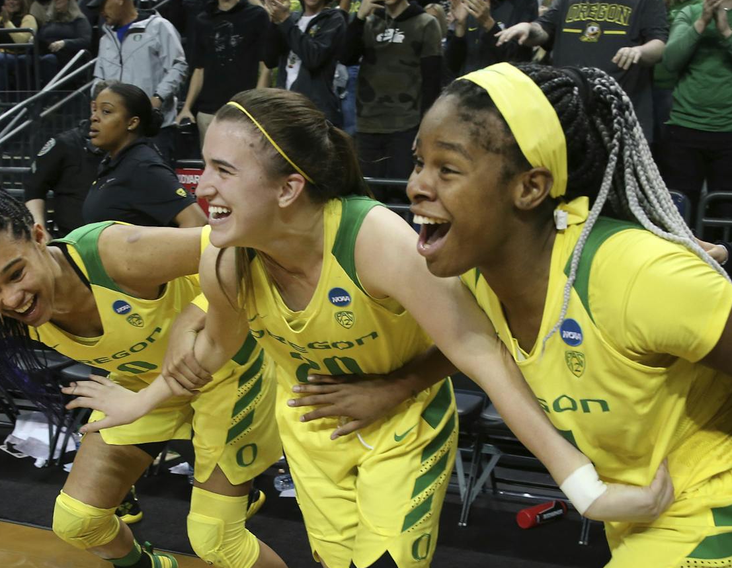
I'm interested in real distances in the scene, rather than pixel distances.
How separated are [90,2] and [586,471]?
250 inches

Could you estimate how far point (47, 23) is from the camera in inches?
359

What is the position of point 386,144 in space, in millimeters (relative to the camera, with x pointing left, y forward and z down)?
(-125, 6115, -860)

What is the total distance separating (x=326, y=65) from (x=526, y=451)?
2729 mm

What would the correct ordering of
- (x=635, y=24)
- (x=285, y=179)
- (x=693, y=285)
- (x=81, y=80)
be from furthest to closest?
(x=81, y=80) > (x=635, y=24) > (x=285, y=179) > (x=693, y=285)

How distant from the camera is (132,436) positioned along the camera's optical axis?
11.1 feet

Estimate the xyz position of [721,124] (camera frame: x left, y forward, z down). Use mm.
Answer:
(-1964, 5569, -882)

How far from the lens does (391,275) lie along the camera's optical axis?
7.81ft

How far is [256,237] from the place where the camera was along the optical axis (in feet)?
8.07

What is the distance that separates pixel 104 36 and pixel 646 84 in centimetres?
396

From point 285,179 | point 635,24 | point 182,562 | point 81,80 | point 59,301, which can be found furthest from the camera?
point 81,80

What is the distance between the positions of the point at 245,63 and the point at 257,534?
143 inches

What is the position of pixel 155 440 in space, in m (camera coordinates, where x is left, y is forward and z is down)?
(0.73, 3.41, 0.54)

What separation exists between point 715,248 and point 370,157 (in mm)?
3716

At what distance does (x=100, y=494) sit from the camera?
10.9ft

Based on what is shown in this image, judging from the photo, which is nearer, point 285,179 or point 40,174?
point 285,179

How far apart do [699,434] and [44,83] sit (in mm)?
8114

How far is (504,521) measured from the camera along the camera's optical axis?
470 centimetres

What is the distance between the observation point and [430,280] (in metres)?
2.29

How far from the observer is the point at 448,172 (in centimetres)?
199

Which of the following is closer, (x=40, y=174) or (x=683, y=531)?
(x=683, y=531)

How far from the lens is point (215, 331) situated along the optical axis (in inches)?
110
